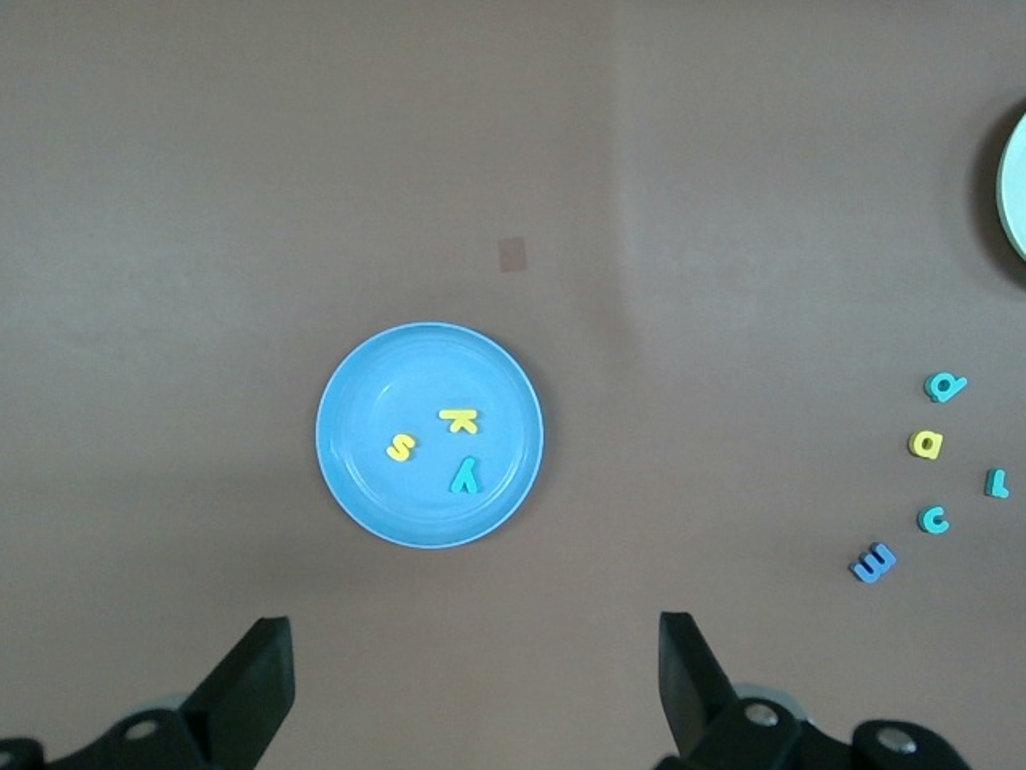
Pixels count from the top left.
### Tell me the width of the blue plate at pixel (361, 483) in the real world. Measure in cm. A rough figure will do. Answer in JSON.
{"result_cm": 20}

